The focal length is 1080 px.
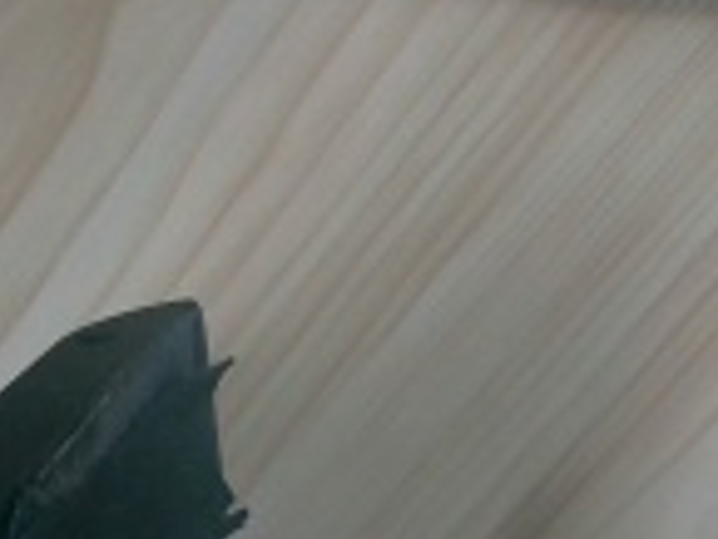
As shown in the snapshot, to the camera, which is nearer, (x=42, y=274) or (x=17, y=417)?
(x=17, y=417)

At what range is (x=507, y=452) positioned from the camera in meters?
0.140

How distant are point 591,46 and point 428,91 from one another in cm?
2.6

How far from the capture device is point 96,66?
18.0 cm

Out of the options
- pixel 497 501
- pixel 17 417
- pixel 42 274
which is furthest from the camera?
pixel 42 274

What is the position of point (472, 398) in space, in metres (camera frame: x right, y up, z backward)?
(0.016, -0.017, -0.144)

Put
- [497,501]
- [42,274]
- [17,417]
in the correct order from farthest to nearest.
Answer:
1. [42,274]
2. [497,501]
3. [17,417]

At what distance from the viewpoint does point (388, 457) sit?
142 millimetres

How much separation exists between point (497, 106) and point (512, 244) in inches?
0.95

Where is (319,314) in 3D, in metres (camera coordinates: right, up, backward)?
(-0.005, -0.006, -0.154)

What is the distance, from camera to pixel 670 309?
0.476 feet

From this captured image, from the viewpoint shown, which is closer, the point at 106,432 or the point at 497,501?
the point at 106,432

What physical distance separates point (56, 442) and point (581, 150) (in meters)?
0.102

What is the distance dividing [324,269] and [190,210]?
0.074ft

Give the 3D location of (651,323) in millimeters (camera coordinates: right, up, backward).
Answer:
(40, -7, -145)

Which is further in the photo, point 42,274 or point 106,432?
point 42,274

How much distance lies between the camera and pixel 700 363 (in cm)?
14.1

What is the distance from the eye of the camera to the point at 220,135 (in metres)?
0.171

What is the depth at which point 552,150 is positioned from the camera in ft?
0.525

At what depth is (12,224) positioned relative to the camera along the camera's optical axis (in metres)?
0.169

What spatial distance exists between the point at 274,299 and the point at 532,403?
40mm

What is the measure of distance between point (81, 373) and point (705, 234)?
0.310 feet

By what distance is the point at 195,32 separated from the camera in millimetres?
180
